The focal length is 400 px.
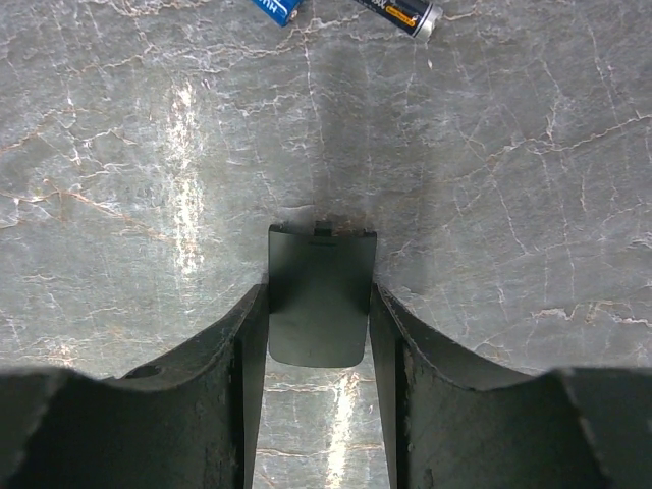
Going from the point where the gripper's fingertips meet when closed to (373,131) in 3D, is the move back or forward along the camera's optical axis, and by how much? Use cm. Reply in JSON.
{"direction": "back", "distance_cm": 2.0}

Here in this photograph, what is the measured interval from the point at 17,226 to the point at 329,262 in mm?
116

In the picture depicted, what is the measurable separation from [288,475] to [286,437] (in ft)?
0.082

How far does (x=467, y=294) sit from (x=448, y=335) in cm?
1.9

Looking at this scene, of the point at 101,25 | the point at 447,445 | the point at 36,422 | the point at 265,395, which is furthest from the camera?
the point at 265,395

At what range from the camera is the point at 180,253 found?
14.8cm

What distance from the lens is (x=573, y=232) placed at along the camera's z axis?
141 mm

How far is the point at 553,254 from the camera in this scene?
0.144m

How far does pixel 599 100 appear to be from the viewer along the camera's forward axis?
0.407 feet

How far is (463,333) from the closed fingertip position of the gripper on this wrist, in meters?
0.061

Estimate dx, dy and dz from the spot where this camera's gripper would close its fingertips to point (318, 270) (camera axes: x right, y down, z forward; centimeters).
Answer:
(0.0, -0.9, -0.7)

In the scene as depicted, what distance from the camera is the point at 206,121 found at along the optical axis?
0.130 m

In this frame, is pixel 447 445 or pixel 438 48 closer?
pixel 447 445

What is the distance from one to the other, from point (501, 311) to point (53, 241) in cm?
17.2

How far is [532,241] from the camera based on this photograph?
0.143 meters

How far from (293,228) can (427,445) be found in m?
0.091

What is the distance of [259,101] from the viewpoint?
127 millimetres

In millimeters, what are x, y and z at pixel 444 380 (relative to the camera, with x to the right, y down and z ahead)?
(19, 22, 64)

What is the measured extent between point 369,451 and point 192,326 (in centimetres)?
10.0

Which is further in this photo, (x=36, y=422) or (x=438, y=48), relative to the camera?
(x=438, y=48)

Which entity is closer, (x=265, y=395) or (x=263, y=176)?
(x=263, y=176)

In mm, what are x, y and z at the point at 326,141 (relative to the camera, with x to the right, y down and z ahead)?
(1, -34, 131)

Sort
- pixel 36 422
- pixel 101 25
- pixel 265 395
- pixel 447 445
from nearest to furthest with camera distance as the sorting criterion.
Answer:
pixel 36 422 → pixel 447 445 → pixel 101 25 → pixel 265 395

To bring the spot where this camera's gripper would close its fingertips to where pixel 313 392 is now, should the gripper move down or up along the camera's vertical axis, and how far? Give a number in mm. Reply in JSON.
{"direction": "down", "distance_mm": 45}

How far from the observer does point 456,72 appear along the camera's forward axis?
122 mm

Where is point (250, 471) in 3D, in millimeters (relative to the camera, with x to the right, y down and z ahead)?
(-19, 58, 102)

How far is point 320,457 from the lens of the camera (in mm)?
187
